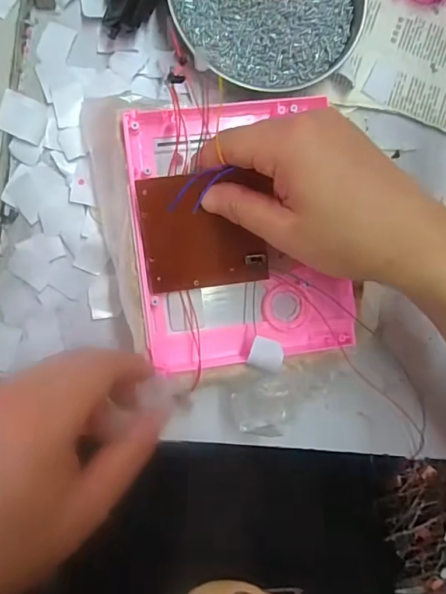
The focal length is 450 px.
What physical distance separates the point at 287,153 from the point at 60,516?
0.187 m

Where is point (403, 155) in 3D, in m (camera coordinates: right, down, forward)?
(0.137, -0.108, 0.342)

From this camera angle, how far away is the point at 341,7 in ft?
1.001

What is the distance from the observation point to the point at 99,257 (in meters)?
0.299

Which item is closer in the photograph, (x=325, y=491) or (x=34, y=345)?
(x=34, y=345)

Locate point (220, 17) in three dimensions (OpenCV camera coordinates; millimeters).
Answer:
(-2, -195, 296)

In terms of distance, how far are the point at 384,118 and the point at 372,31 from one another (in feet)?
0.214

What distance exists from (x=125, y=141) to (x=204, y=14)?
0.373 ft

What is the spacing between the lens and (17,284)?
29.7cm

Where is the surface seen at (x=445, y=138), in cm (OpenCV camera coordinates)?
(16.9, -12.2, 34.4)

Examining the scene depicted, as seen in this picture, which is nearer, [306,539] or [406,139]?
[406,139]

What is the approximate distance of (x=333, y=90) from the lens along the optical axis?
1.053 ft

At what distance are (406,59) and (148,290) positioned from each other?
10.31 inches

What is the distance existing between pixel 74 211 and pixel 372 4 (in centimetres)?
26.9

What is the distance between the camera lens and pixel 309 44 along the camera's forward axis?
0.299m

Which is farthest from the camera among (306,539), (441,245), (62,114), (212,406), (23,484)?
(306,539)

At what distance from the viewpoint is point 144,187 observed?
9.98 inches

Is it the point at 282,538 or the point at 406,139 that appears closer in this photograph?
the point at 406,139

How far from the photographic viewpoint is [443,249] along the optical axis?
0.669ft

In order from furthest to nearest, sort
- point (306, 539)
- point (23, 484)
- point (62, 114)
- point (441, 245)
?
point (306, 539) > point (62, 114) > point (441, 245) > point (23, 484)

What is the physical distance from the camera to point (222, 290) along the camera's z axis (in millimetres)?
486

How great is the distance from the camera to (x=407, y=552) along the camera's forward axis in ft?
2.274

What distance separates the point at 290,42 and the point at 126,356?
0.238 metres
